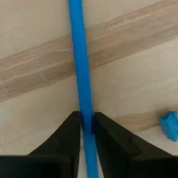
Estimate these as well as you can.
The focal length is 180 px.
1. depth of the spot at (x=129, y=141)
6.9 cm
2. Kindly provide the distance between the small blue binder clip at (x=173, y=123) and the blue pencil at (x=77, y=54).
6.7 cm
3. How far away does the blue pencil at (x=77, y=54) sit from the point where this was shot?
9.7 cm
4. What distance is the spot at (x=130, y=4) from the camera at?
9.5 cm
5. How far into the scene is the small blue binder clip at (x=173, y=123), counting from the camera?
10.5 cm
